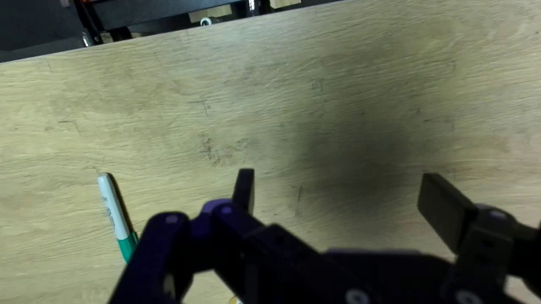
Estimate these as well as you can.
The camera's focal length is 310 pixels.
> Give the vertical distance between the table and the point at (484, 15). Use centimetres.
0.0
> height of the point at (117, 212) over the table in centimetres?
1.7
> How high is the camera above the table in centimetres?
33.0
